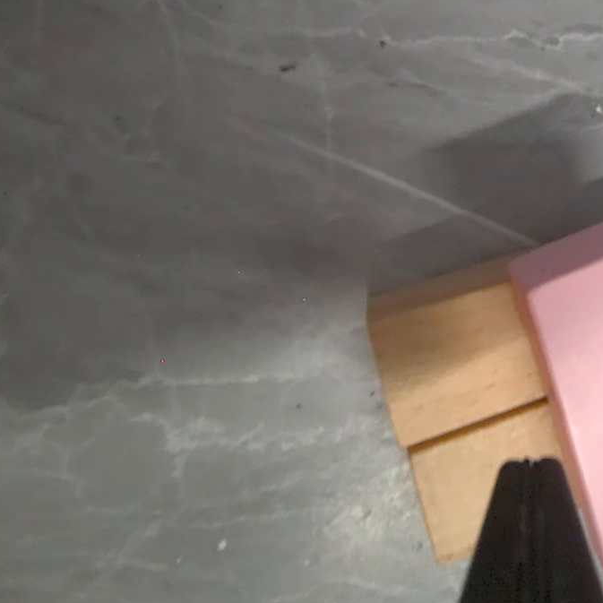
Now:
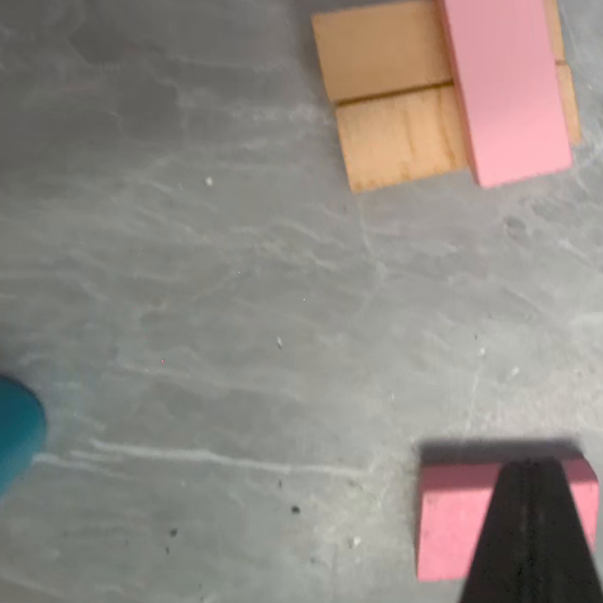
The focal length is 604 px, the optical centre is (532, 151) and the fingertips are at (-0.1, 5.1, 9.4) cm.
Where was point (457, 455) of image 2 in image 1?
out of view
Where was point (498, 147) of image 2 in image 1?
out of view
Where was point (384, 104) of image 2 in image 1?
[472, 439]
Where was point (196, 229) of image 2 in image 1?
out of view
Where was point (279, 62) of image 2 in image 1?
[316, 362]
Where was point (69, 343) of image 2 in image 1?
out of view
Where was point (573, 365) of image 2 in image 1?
out of view
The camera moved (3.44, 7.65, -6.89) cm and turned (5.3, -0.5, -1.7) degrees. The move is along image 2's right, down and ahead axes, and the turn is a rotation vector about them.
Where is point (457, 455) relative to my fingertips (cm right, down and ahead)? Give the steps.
Match in image 1: out of view, so can't triangulate
Estimated depth ≈ 21.0 cm
Right of the camera ≈ -2.6 cm
Down from the camera ≈ 9.9 cm
From the fingertips = (right, down, depth) − fingertips = (-2.6, 9.9, 21.0) − (-0.1, 5.1, 9.4) = (-2.5, 4.8, 11.6) cm
Between the fingers? no
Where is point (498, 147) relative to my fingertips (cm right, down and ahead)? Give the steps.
Match in image 1: out of view, so can't triangulate
Estimated depth ≈ 17.6 cm
Right of the camera = (x − centre x) × depth ÷ focal length = (498 − 532) × 17.6 ÷ 604 = -1.0 cm
Down from the camera = (y − centre y) × depth ÷ focal length = (147 − 151) × 17.6 ÷ 604 = -0.1 cm
From the fingertips = (right, down, depth) − fingertips = (-1.0, -0.1, 17.6) − (-0.1, 5.1, 9.4) = (-0.9, -5.2, 8.2) cm
Between the fingers? no
